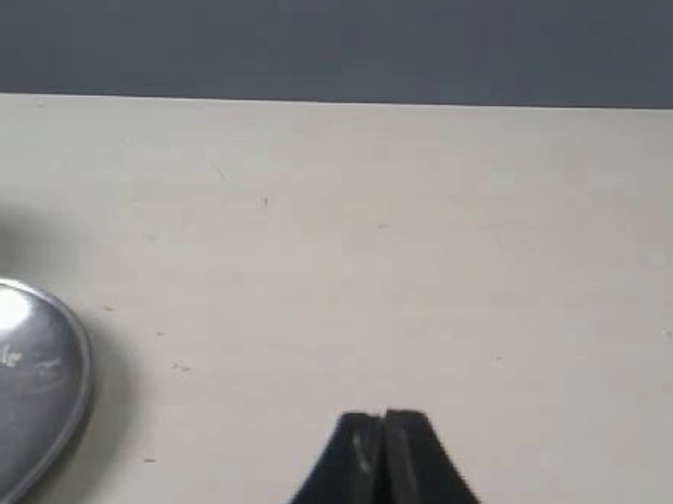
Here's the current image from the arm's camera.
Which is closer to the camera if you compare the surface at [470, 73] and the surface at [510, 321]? The surface at [510, 321] is nearer.
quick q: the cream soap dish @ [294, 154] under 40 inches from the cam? The camera can't see the cream soap dish from here.
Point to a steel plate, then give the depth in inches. [60, 387], 14.5 inches
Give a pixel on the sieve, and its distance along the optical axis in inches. I can't find the sieve in this picture.
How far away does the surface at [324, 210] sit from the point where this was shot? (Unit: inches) Looks like 20.5 inches.
